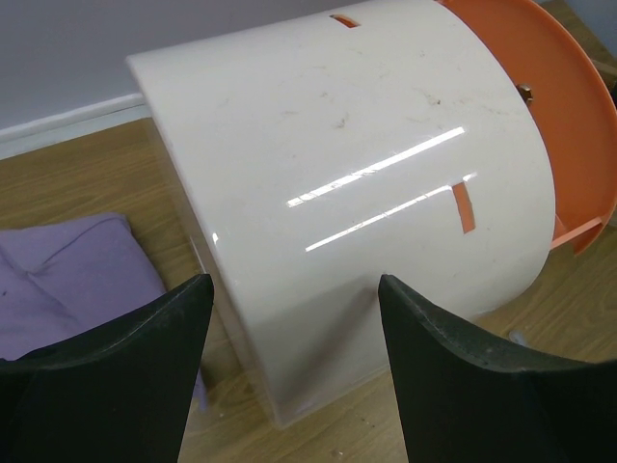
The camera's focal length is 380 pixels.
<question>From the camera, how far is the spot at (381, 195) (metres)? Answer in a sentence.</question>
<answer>Relative to the camera, the spot at (381, 195) sits at a depth of 0.153 metres.</answer>
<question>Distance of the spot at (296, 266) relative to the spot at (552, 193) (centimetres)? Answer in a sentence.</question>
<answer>The distance from the spot at (552, 193) to the spot at (296, 266) is 13.5 centimetres.</answer>
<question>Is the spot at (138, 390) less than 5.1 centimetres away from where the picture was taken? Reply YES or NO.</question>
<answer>NO</answer>
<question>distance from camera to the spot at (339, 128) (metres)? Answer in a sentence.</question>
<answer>In this image, the depth of the spot at (339, 128) is roughly 0.155 metres.</answer>
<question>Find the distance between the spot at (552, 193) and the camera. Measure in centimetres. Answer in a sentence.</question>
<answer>The spot at (552, 193) appears at a camera distance of 18.4 centimetres.</answer>
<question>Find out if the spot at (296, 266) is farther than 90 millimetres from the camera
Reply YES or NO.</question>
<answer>YES</answer>
